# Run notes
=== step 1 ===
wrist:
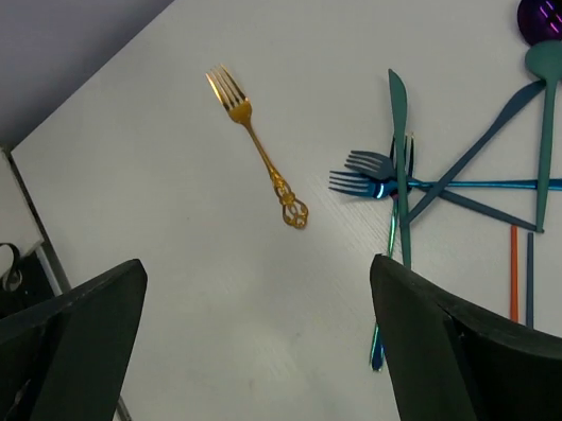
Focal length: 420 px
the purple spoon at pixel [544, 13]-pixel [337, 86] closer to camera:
The purple spoon at pixel [544, 13].
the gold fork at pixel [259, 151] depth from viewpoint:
43.7 centimetres.
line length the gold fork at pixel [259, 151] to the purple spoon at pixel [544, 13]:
27.7 centimetres.
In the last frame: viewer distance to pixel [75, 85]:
57.4 centimetres.
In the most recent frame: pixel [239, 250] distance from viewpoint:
41.9 centimetres.
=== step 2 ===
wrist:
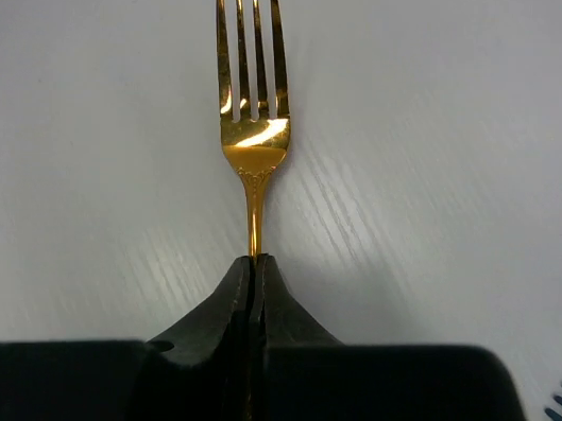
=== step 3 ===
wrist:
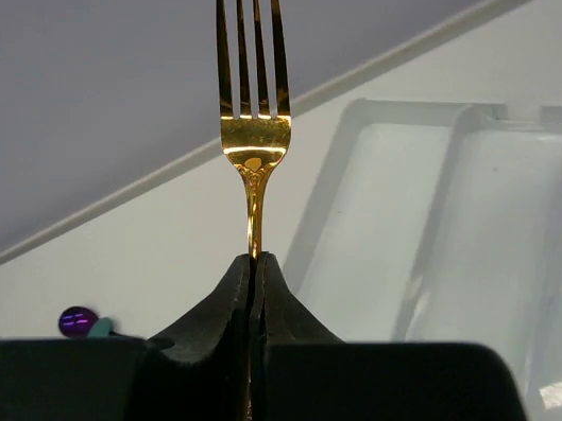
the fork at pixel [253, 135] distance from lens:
15.1 centimetres.
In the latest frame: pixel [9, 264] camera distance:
65.9 centimetres.
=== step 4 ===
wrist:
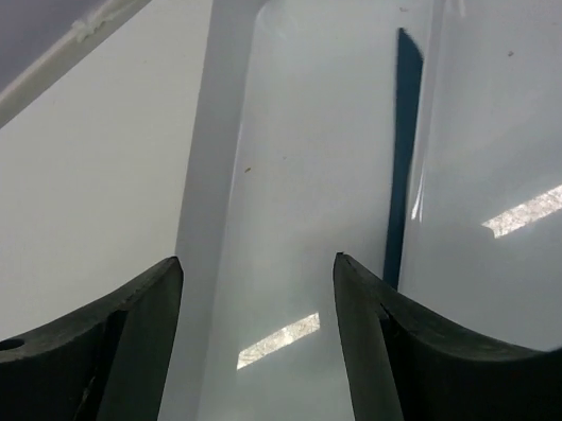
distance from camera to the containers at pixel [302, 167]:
21.8 centimetres.
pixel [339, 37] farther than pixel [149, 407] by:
10.7 centimetres.
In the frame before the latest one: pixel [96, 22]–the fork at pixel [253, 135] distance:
32.6 centimetres.
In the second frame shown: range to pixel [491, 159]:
15.1 centimetres.
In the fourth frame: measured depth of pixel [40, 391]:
6.0 centimetres.
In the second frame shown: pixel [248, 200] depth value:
15.2 centimetres.
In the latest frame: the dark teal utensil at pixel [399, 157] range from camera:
19.8 centimetres.
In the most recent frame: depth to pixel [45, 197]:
29.9 centimetres.
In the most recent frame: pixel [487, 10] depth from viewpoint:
18.8 centimetres.
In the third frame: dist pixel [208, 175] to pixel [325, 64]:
18.9 centimetres.
